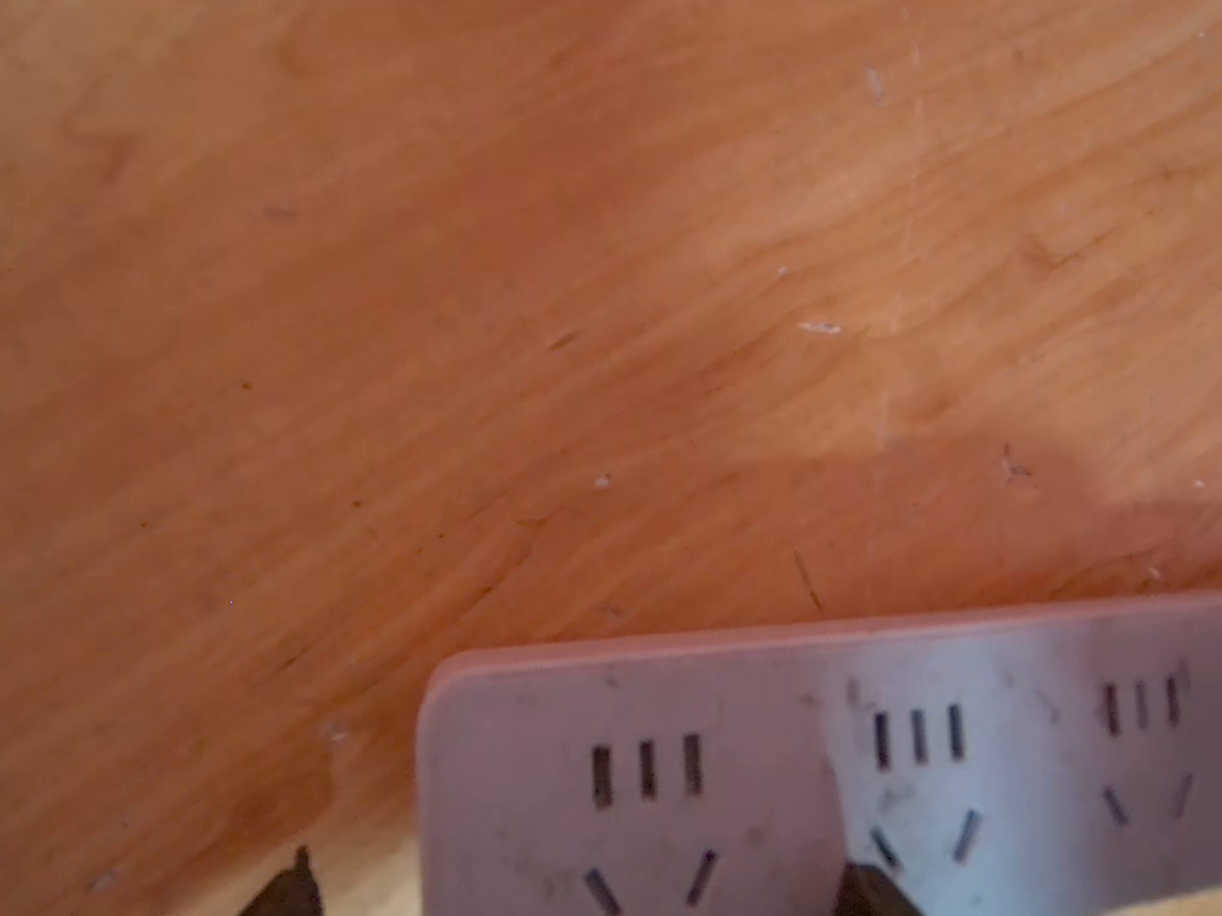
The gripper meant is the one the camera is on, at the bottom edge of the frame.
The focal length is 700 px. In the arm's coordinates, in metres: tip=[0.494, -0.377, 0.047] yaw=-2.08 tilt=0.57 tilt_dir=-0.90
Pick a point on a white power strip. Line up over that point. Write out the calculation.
White power strip: at (1048, 760)
Going straight down, the gripper lands at: (573, 903)
Offset right in the picture ≈ 0.069 m
Offset up in the picture ≈ 0.017 m
Picture right, in the arm's axes = (cos(yaw), sin(yaw)) = (cos(-2.08), sin(-2.08)) = (-0.487, -0.873)
Picture up, in the arm's axes = (-sin(yaw), cos(yaw)) = (0.873, -0.487)
Move = offset right × picture right + offset up × picture up = 0.069 × (-0.487, -0.873) + 0.017 × (0.873, -0.487) = (-0.019, -0.069) m
Target = tip + move = (0.494, -0.377) + (-0.019, -0.069) = (0.475, -0.446) m
Distance to move = √((-0.019)² + (-0.069)²) = 0.072 m
Lined up to begin with (within 0.02 m)? 0.072 ≥ 0.02, so no
